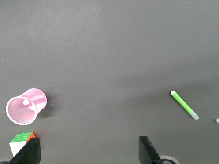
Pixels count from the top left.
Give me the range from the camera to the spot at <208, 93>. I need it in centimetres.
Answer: 56.5 centimetres
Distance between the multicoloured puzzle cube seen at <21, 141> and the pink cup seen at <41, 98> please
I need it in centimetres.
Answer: 16.0 centimetres
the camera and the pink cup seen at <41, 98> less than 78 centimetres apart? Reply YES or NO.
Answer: YES
